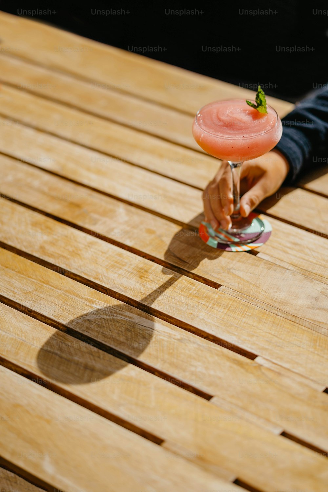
Would you mind estimating how wide the glass stem at (236, 187) is?
-> 1.0 centimetres
Going by actual dimensions, which is the bigger object here, the cocktail glass at (236, 147) or the glass foot at (238, 232)?
Options: the cocktail glass | the glass foot
-> the cocktail glass
Determine the length of the colorful patterned coaster at (239, 244).
Options: 15.1 centimetres | 25.8 centimetres | 43.8 centimetres | 8.9 centimetres
-> 8.9 centimetres
Report the depth value at the glass stem at (236, 187).
Options: 91.1 centimetres | 159.7 centimetres
-> 91.1 centimetres
